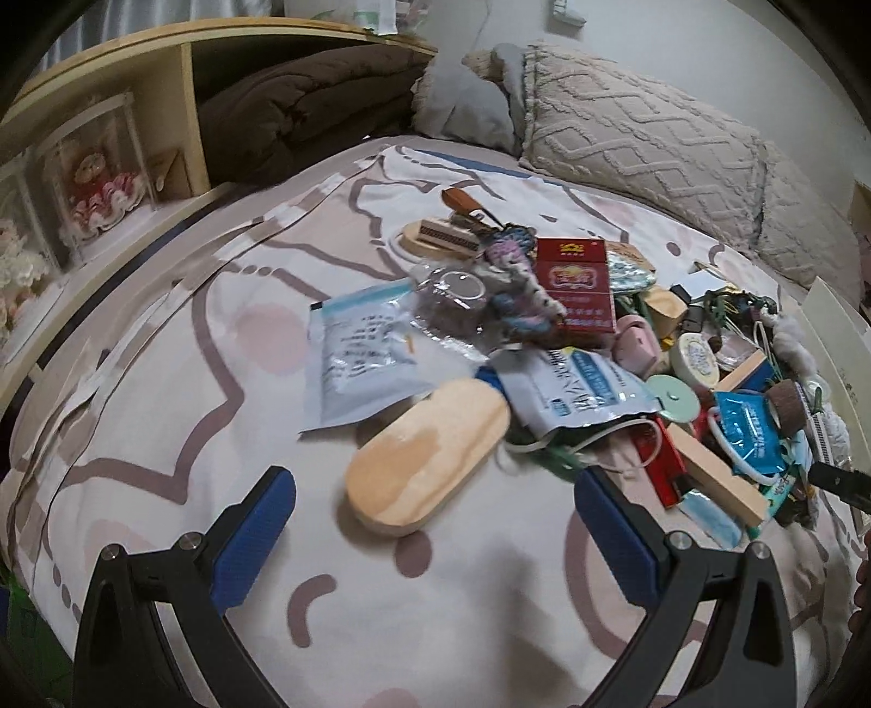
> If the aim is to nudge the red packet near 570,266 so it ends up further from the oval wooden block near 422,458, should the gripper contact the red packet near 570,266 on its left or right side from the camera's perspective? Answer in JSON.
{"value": "left"}
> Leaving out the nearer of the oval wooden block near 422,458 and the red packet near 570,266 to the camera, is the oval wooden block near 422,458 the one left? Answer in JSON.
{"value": "no"}
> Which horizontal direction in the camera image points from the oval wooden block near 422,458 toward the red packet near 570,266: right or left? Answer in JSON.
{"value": "right"}
